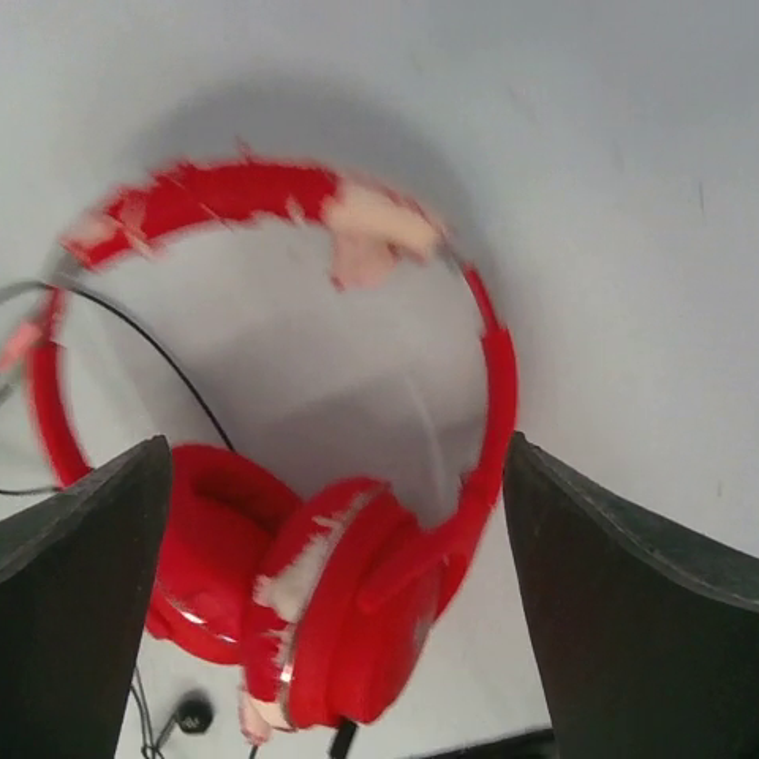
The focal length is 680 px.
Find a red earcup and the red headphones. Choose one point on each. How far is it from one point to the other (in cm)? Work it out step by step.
Red earcup: at (231, 502), depth ~ 25.5 cm
Red headphones: at (305, 585), depth ~ 21.7 cm
Offset across the image ~ 3.6 cm
Depth offset = 25.5 - 21.7 = 3.8 cm
Total distance = sqrt(offset across the image**2 + depth offset**2) = sqrt(3.6**2 + 3.8**2) = 5.2 cm
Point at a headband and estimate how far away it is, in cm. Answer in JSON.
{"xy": [241, 190], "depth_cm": 23.7}
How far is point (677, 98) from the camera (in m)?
0.230
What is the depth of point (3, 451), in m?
0.343
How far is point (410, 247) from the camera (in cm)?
25.3
